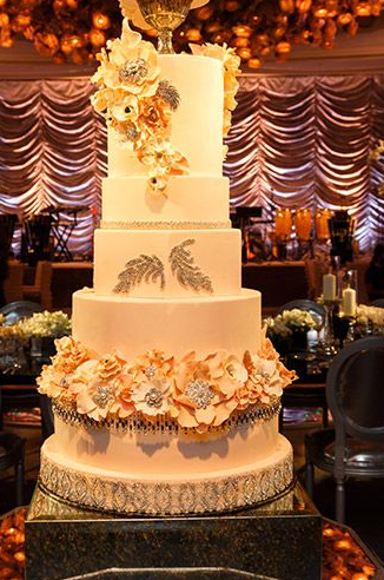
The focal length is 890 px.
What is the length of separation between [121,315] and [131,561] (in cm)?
61

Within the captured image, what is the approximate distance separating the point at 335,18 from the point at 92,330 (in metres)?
5.71

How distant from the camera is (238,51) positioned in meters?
7.55

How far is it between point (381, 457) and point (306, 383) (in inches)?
20.8

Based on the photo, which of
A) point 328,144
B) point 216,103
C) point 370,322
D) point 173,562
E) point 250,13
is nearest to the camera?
point 173,562

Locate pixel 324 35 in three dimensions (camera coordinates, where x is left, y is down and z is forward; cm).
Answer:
(-112, -215, 751)

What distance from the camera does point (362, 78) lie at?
15.1m

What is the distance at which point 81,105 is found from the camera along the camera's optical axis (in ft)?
50.3

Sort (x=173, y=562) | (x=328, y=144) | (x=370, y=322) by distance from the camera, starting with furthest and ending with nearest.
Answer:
(x=328, y=144)
(x=370, y=322)
(x=173, y=562)

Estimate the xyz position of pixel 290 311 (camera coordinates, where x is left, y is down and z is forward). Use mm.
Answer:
(-627, 138, 5752)

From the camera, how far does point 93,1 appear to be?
22.7 ft

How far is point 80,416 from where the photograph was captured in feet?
7.69

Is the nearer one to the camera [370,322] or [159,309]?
[159,309]

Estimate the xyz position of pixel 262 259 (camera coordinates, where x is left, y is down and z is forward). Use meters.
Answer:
(-1.10, -0.47, 14.07)

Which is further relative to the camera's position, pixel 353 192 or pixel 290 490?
pixel 353 192

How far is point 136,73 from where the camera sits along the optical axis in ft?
7.32

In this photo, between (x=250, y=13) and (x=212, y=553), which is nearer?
(x=212, y=553)

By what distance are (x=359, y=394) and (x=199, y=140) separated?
2479 mm

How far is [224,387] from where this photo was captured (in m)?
2.25

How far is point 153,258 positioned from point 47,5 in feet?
17.4

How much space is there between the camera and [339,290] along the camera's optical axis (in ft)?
19.1

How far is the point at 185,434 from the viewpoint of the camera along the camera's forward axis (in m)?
2.26

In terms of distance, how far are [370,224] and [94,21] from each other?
9.36 m
